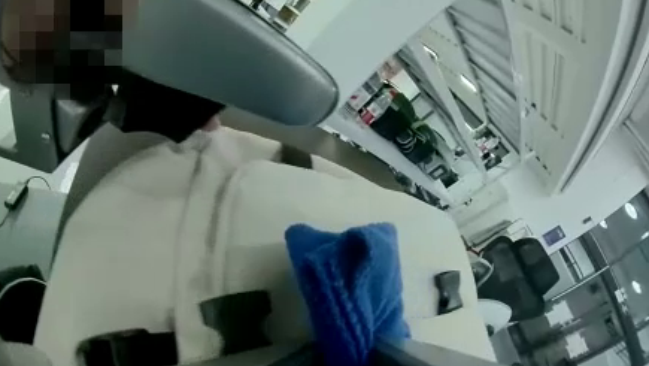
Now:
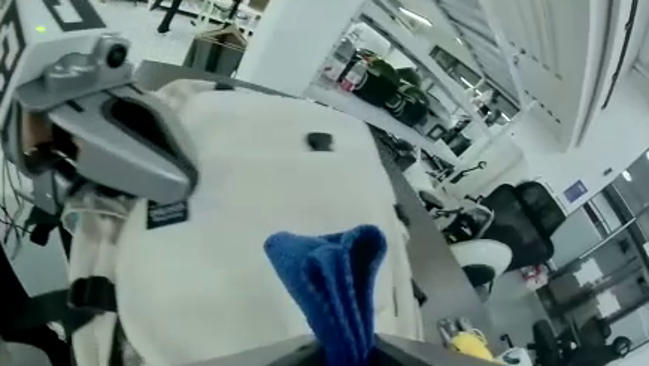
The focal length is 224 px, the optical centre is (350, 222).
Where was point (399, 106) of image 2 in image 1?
[409, 143]
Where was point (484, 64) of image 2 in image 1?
[490, 110]
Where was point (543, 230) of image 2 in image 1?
[535, 286]
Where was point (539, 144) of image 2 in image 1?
[526, 188]
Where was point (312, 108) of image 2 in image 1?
[415, 208]
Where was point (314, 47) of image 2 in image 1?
[350, 74]
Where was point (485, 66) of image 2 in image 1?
[491, 111]
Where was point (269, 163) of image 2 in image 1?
hidden
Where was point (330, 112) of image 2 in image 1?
[430, 213]
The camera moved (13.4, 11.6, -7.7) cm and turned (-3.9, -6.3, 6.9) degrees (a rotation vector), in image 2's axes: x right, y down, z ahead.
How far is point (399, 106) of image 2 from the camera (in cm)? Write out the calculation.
Match in image 1: (409, 143)
Lens distortion: too large to triangulate
Estimated depth ≈ 137.9 cm
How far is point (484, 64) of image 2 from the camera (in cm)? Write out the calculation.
Match in image 1: (490, 110)
Lens distortion: too large to triangulate
Estimated depth ≈ 163.3 cm
